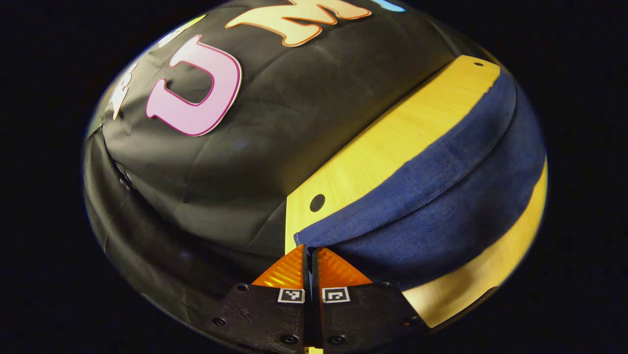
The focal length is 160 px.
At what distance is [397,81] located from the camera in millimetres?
324

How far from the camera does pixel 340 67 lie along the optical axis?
0.922 feet

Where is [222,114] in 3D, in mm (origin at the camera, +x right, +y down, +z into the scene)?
(-222, -179, 302)

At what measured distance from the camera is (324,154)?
1.554 ft

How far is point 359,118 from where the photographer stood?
40.1cm

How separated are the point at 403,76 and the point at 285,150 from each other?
1.466 ft

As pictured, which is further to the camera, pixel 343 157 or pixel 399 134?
pixel 343 157

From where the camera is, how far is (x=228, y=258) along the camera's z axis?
0.544 m

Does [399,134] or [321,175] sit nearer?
[399,134]

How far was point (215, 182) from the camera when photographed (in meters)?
0.444

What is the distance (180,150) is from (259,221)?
431 mm

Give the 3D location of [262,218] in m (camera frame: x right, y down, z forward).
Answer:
(-0.208, 0.174, 0.597)

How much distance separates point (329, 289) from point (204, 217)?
640 millimetres

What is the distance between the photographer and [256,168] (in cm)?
45.2

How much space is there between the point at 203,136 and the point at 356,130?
43.6 centimetres

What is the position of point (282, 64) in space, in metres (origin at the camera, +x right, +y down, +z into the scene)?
(-0.069, -0.287, 0.251)

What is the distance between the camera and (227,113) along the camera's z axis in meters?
0.307

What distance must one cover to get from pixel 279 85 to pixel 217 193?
1.423 feet

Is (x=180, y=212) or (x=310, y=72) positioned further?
(x=180, y=212)

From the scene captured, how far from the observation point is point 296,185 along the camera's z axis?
1.774 feet

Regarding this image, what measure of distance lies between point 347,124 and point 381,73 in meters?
0.206
